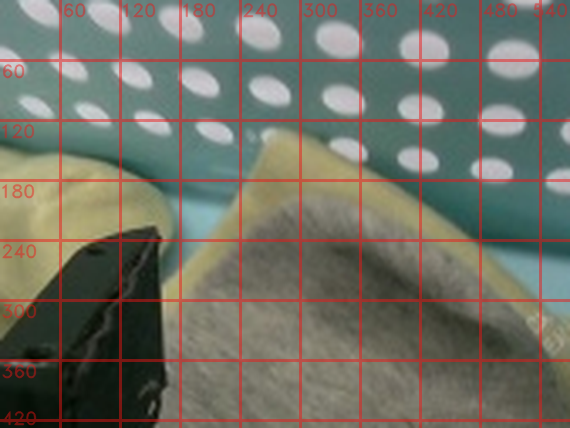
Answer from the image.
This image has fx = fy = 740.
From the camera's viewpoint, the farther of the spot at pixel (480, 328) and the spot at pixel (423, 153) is the spot at pixel (423, 153).
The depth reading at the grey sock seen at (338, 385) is 12.6cm.
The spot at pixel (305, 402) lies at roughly 12.5cm from the camera.
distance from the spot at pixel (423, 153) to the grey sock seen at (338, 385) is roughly 5.1cm
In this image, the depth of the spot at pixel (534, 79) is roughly 12.4cm.
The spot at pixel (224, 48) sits 13.9cm from the camera.
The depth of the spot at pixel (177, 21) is 13.6cm.
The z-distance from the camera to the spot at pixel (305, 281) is 13.1cm.
